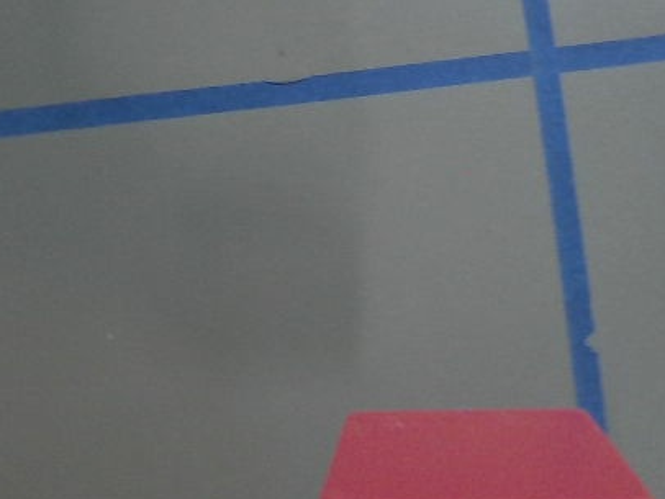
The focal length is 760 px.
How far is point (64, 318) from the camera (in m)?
0.268
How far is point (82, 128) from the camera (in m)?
0.277
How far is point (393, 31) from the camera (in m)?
0.285
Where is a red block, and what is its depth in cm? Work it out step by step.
Location: (439, 476)
Endpoints: (328, 478), (637, 478)
Apparent size = 637 − 328 = 309 px
Real size ≈ 5.1 cm
Depth = focal length × real size ÷ apparent size = 760 × 5.1 ÷ 309 = 12.5 cm
